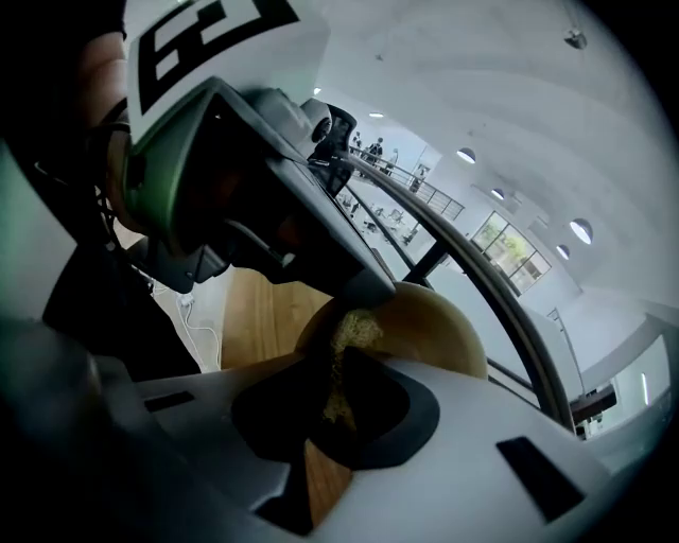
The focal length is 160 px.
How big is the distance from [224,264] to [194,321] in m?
1.282

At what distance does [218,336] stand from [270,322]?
0.891m

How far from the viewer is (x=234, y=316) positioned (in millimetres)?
345

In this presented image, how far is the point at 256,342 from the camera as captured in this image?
1.071ft

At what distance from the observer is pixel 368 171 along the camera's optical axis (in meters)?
0.950

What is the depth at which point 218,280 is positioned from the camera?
3.805 feet

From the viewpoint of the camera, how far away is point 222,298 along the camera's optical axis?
1.081m

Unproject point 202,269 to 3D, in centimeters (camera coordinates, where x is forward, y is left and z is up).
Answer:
(7.6, 7.7, 0.0)

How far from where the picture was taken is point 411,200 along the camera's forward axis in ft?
2.189

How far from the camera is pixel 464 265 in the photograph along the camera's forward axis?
17.77 inches

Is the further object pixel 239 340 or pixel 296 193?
pixel 239 340

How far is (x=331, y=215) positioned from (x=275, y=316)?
38.4 cm

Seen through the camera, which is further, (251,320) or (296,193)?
(251,320)

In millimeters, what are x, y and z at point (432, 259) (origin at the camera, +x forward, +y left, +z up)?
(582, -381, 44)

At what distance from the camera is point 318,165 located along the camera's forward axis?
23.41 inches

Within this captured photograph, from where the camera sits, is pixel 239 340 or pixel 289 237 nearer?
pixel 289 237

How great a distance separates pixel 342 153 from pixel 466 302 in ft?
6.502

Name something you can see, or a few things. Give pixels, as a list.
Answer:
- yellowish scourer (355, 327)
